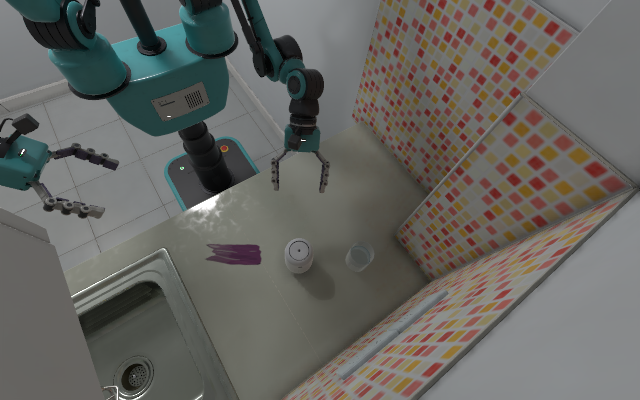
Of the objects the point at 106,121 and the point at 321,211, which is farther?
the point at 106,121

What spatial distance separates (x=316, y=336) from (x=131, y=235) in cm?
146.5

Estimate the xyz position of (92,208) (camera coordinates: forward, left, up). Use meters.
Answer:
(0.537, 0.416, -0.016)

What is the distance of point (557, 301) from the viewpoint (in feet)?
0.76

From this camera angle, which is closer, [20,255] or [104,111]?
[20,255]

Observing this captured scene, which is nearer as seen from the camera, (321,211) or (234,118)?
(321,211)

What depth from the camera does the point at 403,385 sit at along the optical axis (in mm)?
276

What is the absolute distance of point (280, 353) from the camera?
77.1 centimetres

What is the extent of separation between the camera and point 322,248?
90.5 cm

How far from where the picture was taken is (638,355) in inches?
5.21

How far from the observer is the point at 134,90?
897 millimetres

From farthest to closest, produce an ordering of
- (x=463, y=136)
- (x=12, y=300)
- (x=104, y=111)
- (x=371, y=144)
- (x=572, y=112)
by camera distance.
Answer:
(x=104, y=111), (x=371, y=144), (x=463, y=136), (x=572, y=112), (x=12, y=300)

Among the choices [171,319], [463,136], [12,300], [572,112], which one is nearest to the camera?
[12,300]

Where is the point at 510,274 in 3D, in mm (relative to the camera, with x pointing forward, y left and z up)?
(377, -244, -96)

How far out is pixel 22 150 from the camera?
1.634 feet

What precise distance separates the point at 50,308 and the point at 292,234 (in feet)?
2.33

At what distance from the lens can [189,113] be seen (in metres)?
1.07

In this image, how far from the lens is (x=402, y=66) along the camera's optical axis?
838 mm

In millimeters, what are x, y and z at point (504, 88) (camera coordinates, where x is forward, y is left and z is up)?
(628, -395, 238)

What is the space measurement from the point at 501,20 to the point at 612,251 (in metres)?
0.52

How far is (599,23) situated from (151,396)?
1.22 m

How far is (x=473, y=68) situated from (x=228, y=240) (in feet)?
2.58

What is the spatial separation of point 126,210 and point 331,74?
1.50 m
